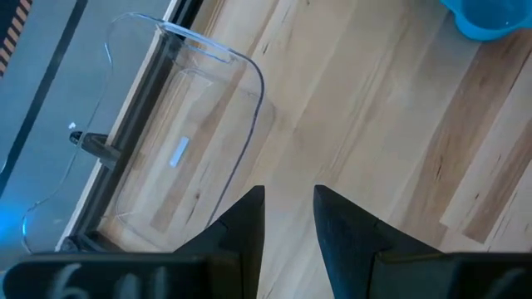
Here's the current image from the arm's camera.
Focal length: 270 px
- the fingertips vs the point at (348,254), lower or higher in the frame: higher
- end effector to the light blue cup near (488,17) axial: 8 in
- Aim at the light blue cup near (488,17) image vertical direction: up
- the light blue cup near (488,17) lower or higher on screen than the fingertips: higher
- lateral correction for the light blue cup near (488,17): right
